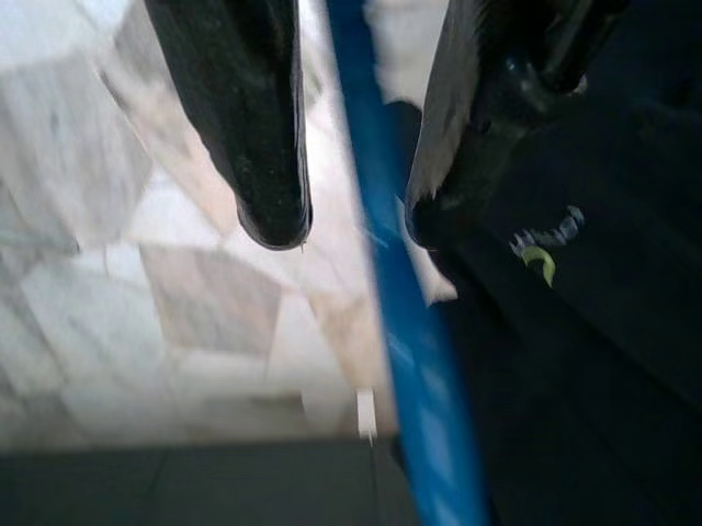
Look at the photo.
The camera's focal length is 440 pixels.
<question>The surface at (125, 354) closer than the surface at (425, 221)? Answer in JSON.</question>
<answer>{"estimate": false}</answer>
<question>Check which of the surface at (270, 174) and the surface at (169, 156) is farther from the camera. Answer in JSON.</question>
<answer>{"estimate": "surface at (169, 156)"}</answer>
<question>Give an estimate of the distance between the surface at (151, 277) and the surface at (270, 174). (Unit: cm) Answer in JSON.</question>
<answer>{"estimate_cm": 93.6}</answer>
